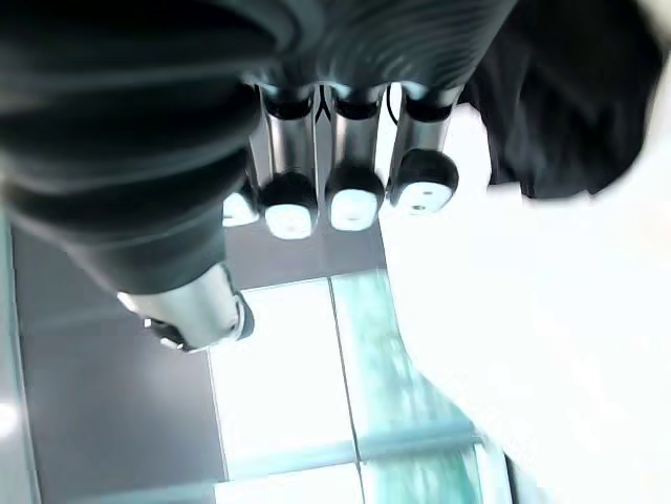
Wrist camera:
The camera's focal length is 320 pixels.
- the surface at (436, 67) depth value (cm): 6.9
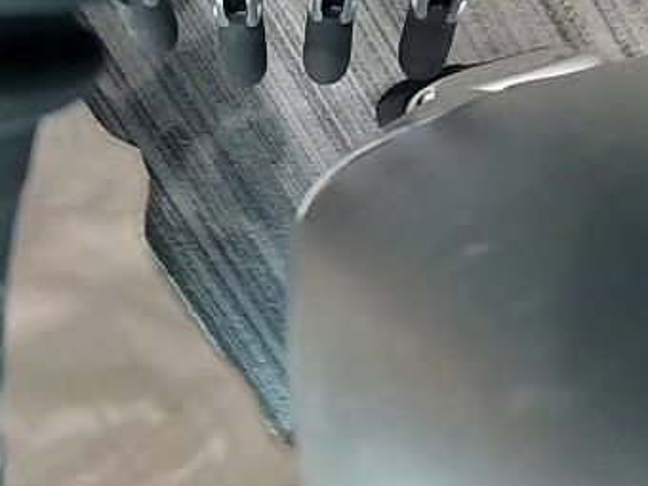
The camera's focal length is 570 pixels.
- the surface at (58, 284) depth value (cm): 36.2
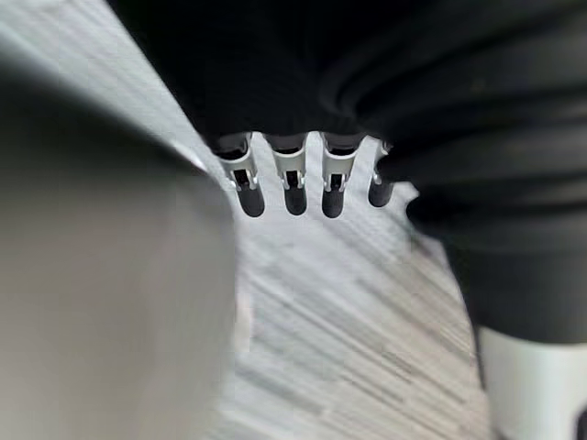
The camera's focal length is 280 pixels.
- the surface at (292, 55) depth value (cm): 6.3
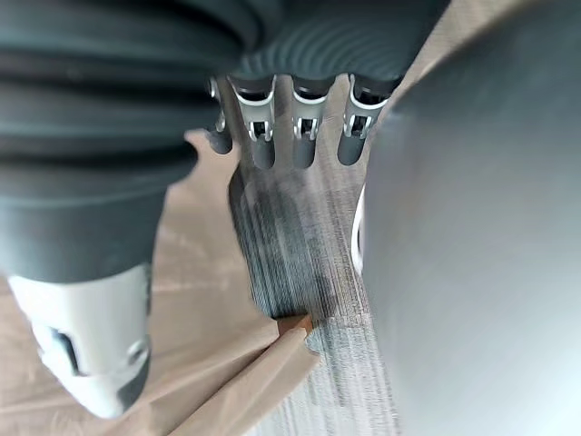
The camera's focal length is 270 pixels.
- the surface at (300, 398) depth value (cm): 67.6
